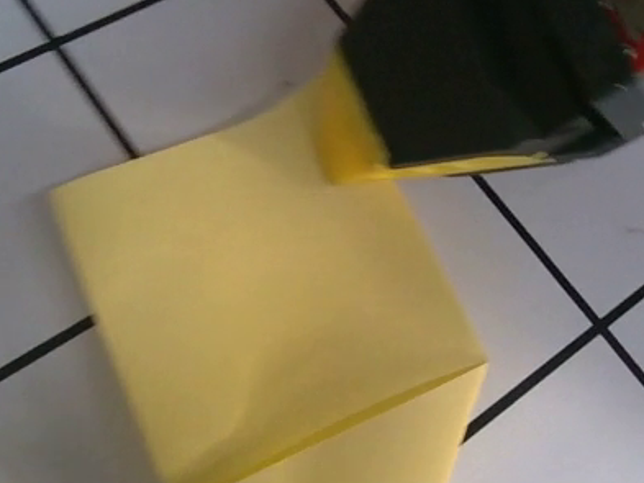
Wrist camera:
| distance between the point at (68,49) and the point at (359,251) (cm) | 13.3 |
| camera range to the point at (359,251) (cm) | 21.8 |
| lens-to-point at (634,423) distance (cm) | 20.8 |
| farther target (the point at (471,148), the point at (141,392)) | point at (141,392) |
